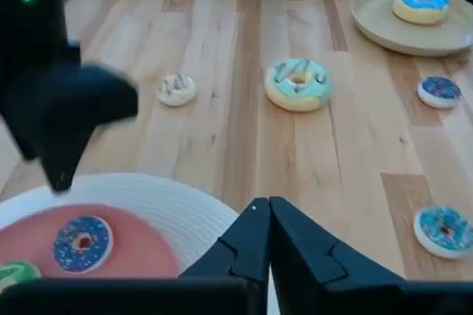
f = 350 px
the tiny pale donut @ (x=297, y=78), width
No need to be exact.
8 cm
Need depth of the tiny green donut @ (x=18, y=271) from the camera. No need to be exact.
27 cm
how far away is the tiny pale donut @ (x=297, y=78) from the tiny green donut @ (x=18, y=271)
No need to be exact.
35 cm
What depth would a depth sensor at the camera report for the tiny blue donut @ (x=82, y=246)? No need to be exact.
28 cm
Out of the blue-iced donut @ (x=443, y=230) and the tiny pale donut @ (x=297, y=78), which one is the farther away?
The tiny pale donut
